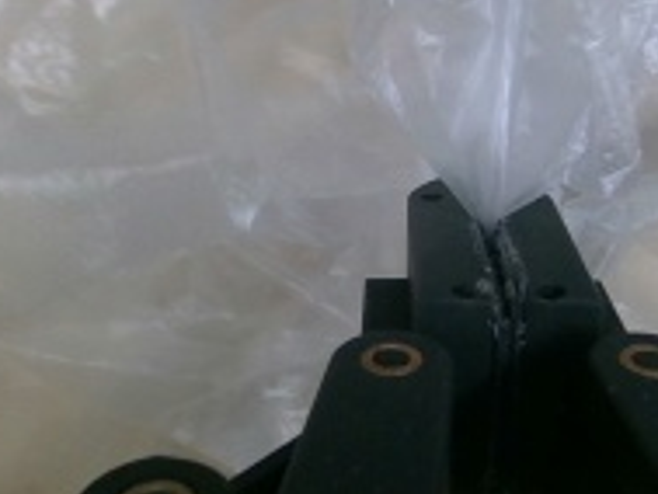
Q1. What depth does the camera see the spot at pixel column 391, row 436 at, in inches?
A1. approximately 2.5 inches

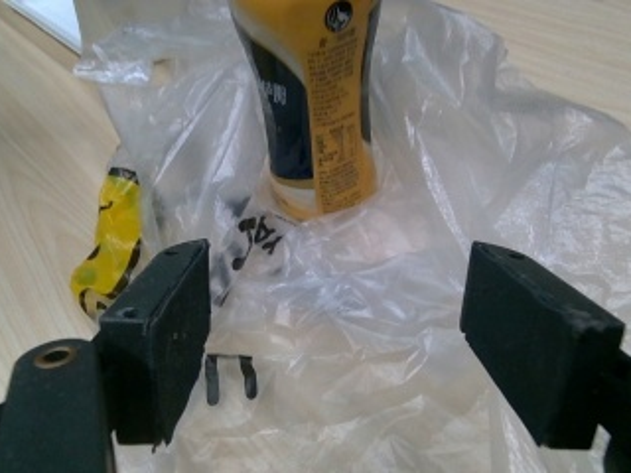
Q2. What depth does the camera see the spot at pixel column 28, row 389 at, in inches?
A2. approximately 2.2 inches

